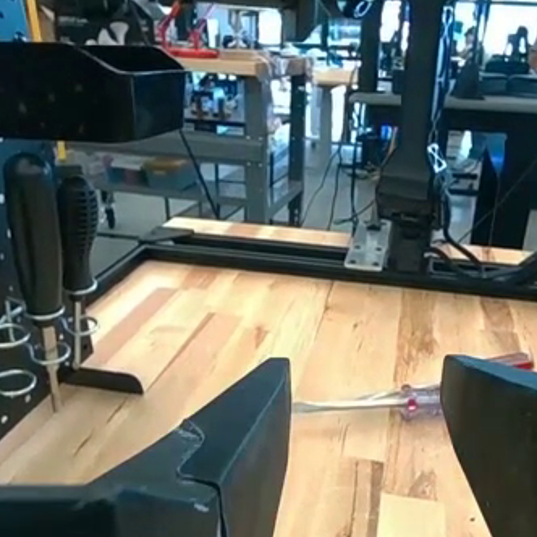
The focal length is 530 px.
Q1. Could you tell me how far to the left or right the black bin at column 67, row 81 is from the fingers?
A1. 15.8 centimeters to the left.

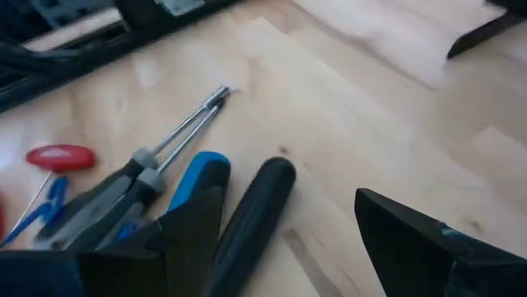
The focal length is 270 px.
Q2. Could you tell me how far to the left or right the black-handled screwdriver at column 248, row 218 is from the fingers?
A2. 2.1 centimeters to the left.

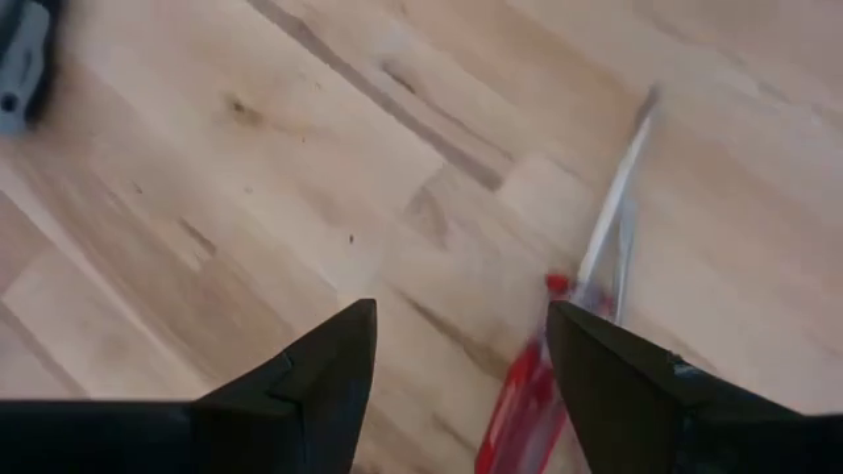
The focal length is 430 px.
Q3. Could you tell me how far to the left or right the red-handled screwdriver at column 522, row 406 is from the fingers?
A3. 3.6 centimeters to the right.

